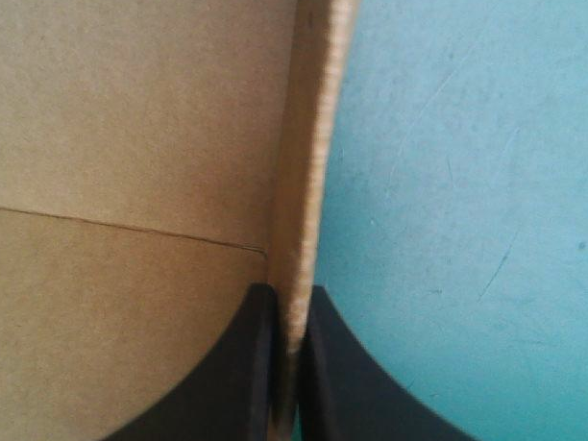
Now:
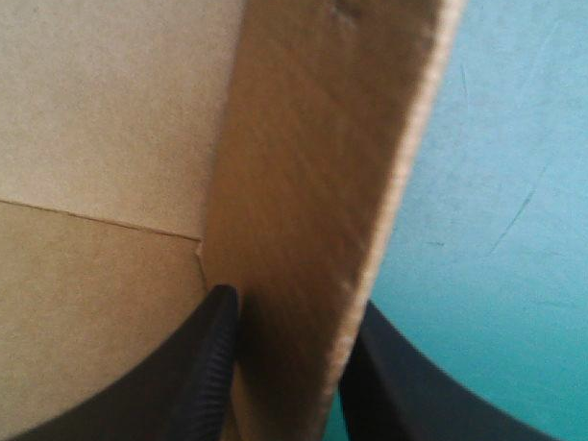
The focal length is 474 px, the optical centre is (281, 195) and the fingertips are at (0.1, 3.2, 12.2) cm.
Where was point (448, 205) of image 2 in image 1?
[443, 260]
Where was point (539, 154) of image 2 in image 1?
[511, 222]
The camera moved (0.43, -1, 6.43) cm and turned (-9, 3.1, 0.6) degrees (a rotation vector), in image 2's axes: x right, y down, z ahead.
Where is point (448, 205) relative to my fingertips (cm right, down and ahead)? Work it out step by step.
Same point in image 1: (443, 260)
Lens distortion: small
Corrected for the turn = (443, 260) rotated by (9, -3.1, -0.6) degrees = (414, 183)
Shift in x = 414 - 448 = -34 px
Pixels from centre = 414 - 281 = 133 px
Depth = (focal length * move right - pixels from centre * move ahead) / shift = (474 * 0.43 - 133 * 6.43) / (-34) = (203.82 - 855.19) / (-34) = -651.37 / (-34) = 19.2 cm
Right of the camera = (x - centre x) * depth / focal length = (448 - 281) * 19.2 / 474 = 6.8 cm
Down from the camera = (y - centre y) * depth / focal length = (205 - 195) * 19.2 / 474 = 0.4 cm
Offset = (right, down, depth) - fingertips = (6.8, 0.4, 19.2) - (0.1, 3.2, 12.2) = (6.7, -2.8, 7.0) cm
Is that point where the fingertips would close? no
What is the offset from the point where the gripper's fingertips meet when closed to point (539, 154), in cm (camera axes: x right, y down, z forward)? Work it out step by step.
Same point in image 1: (511, 222)
Lens distortion: small
Corrected for the turn = (511, 222) rotated by (9, -3.1, -0.6) degrees = (481, 145)
Shift in x = 481 - 539 = -58 px
Pixels from centre = 481 - 281 = 200 px
Depth = (focal length * move right - pixels from centre * move ahead) / shift = (474 * 0.43 - 200 * 6.43) / (-58) = (203.82 - 1286) / (-58) = -1082.18 / (-58) = 18.7 cm
Right of the camera = (x - centre x) * depth / focal length = (539 - 281) * 18.7 / 474 = 10.2 cm
Down from the camera = (y - centre y) * depth / focal length = (154 - 195) * 18.7 / 474 = -1.6 cm
Offset = (right, down, depth) - fingertips = (10.2, -1.6, 18.7) - (0.1, 3.2, 12.2) = (10.1, -4.8, 6.5) cm
Is that point where the fingertips would close? no
